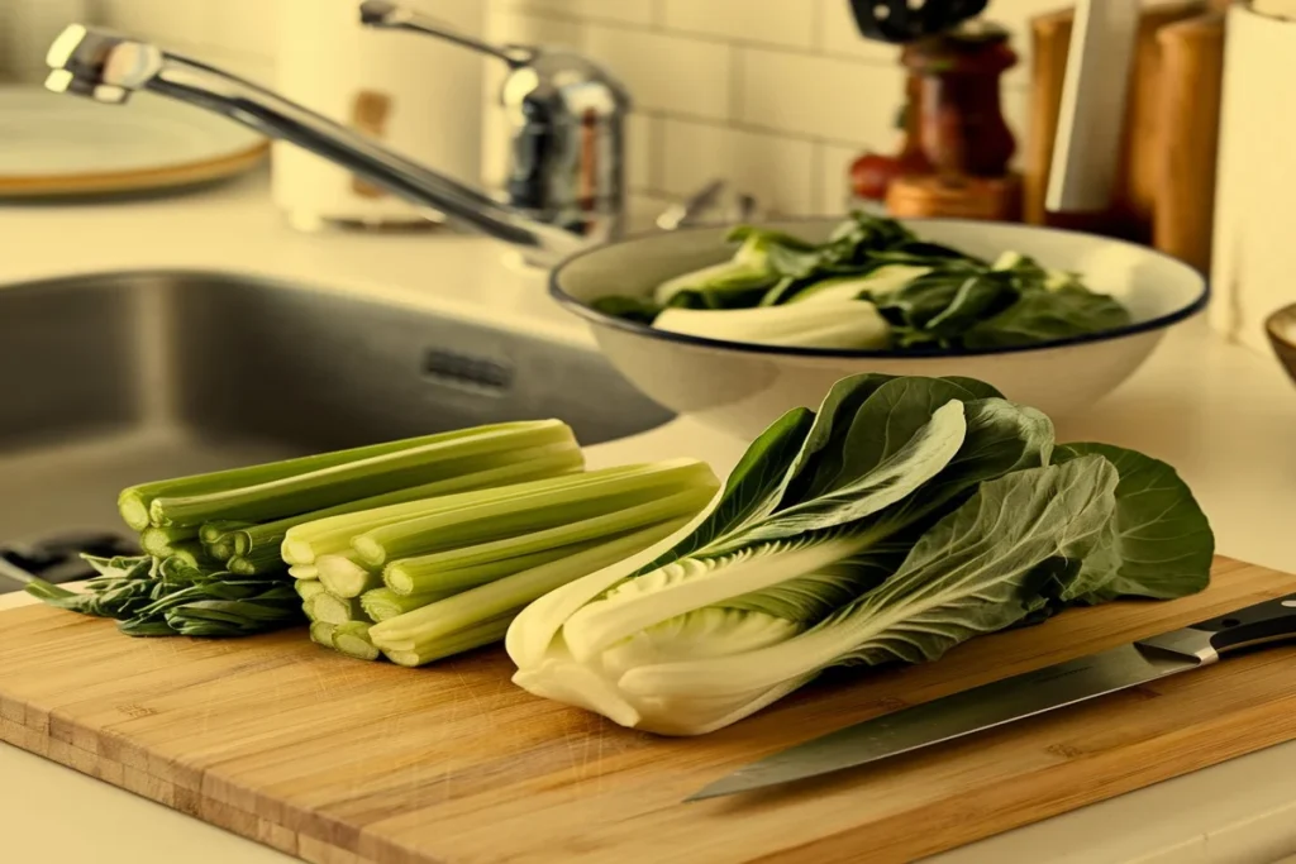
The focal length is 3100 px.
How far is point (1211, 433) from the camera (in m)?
1.41
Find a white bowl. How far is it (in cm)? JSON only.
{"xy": [814, 372], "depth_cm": 128.8}
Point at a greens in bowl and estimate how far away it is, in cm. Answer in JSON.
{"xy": [871, 294], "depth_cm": 135.1}
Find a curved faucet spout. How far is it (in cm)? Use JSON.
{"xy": [299, 125], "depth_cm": 162.2}
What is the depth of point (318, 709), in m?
1.07
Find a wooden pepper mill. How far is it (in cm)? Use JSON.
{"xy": [962, 128], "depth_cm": 168.1}
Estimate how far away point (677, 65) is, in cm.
196.1
